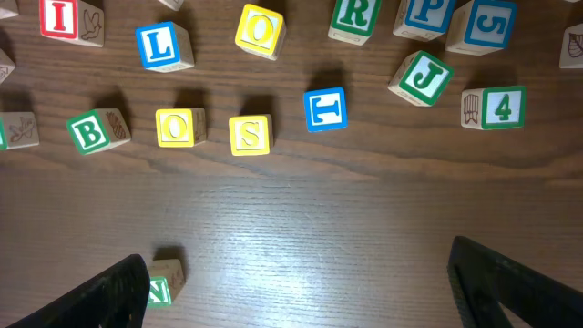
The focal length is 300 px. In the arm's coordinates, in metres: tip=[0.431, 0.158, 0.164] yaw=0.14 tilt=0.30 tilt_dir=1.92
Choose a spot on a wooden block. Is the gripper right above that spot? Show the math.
Wooden block: pixel (71, 19)
Going straight down, the gripper lands at: (301, 175)
Offset right in the picture ≈ -0.174 m
Offset up in the picture ≈ 0.125 m
Picture right, in the arm's axes = (cos(yaw), sin(yaw)) = (cos(0.14), sin(0.14)) = (0.990, 0.140)
Picture up, in the arm's axes = (-sin(yaw), cos(yaw)) = (-0.140, 0.990)
Move = offset right × picture right + offset up × picture up = -0.174 × (0.990, 0.140) + 0.125 × (-0.140, 0.990) = (-0.190, 0.099) m
New position = tip + move = (0.431, 0.158) + (-0.190, 0.099) = (0.241, 0.257) m
Length of the move = √((-0.190)² + 0.099²) = 0.214 m
Lined up (within 0.02 m)? 0.214 ≥ 0.02, so no
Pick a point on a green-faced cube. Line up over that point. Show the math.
Green-faced cube: pixel (97, 128)
Going straight down, the gripper lands at: (301, 175)
Offset right in the picture ≈ -0.164 m
Offset up in the picture ≈ 0.041 m
Picture right, in the arm's axes = (cos(yaw), sin(yaw)) = (cos(0.14), sin(0.14)) = (0.990, 0.140)
Picture up, in the arm's axes = (-sin(yaw), cos(yaw)) = (-0.140, 0.990)
Move = offset right × picture right + offset up × picture up = -0.164 × (0.990, 0.140) + 0.041 × (-0.140, 0.990) = (-0.168, 0.018) m
New position = tip + move = (0.431, 0.158) + (-0.168, 0.018) = (0.263, 0.176) m
Length of the move = √((-0.168)² + 0.018²) = 0.169 m
Lined up already (within 0.02 m)? 0.169 ≥ 0.02, so no
